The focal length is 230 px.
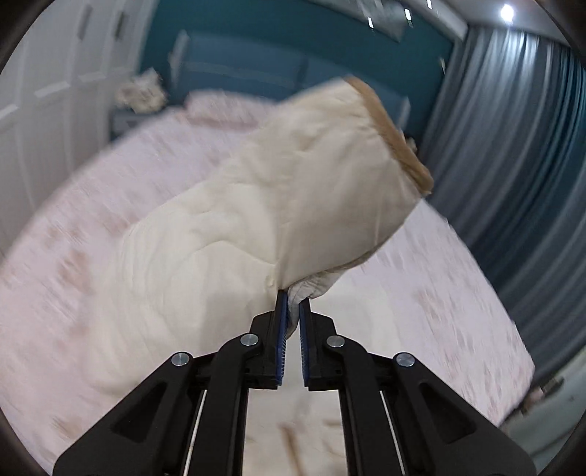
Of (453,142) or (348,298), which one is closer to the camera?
(348,298)

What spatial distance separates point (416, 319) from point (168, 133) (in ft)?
3.992

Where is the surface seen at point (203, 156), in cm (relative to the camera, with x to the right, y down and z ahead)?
(-34.6, -31.3, 79.0)

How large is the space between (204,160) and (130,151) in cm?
32.3

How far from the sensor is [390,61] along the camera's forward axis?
139.0 centimetres

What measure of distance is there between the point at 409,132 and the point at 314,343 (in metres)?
2.430

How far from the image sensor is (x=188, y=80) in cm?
119.1

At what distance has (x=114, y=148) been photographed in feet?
2.143

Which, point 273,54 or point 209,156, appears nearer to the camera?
point 209,156

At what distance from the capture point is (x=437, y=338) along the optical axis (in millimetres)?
450

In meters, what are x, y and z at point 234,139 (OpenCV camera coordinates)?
(-0.288, -0.486, 1.023)

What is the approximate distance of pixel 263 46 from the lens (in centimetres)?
117.7

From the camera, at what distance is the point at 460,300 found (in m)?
0.607

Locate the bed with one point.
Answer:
(65, 227)

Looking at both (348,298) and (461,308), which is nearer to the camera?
(348,298)

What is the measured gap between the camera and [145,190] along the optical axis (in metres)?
0.533

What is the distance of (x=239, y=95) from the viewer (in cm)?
126.8
